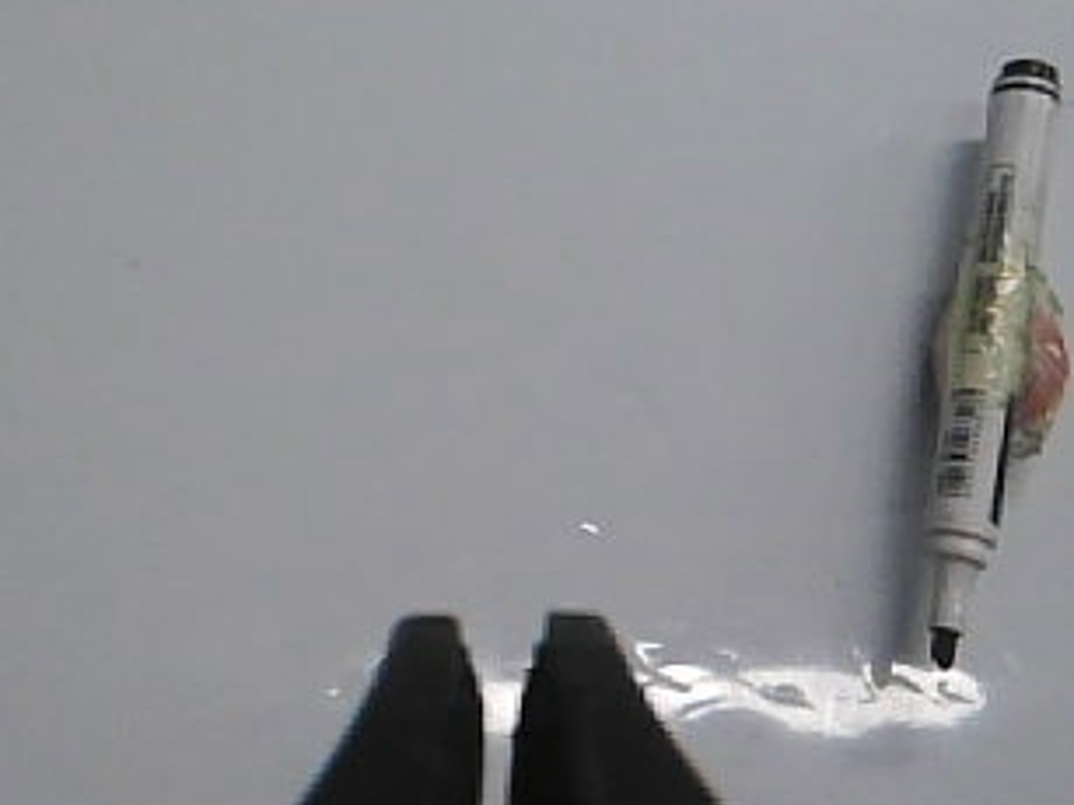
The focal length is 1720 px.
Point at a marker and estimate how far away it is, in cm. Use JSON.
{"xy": [988, 316], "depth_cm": 36.6}
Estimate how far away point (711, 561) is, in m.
0.368
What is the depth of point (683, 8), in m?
0.413
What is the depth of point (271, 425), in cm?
36.8
